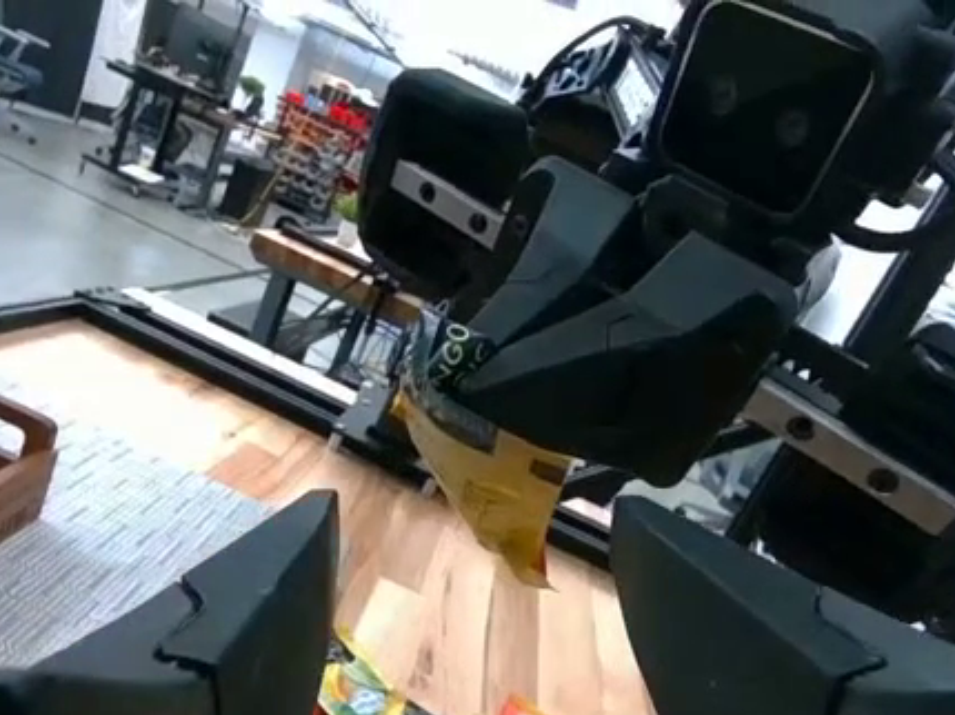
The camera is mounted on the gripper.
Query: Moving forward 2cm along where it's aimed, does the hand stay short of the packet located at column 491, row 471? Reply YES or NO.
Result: YES.
